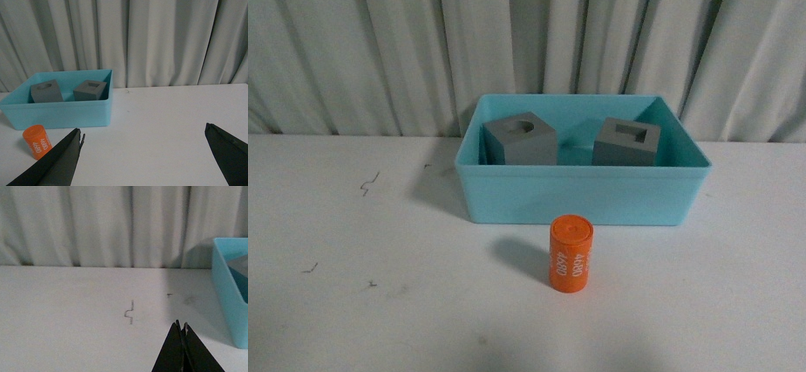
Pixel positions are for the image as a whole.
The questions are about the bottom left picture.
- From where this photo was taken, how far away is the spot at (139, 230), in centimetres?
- 57.5 cm.
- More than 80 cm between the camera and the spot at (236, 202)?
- No.
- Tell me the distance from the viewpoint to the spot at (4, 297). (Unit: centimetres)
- 58.4 cm.
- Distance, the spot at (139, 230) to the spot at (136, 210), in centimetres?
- 5.0 cm.
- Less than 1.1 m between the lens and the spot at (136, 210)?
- Yes.
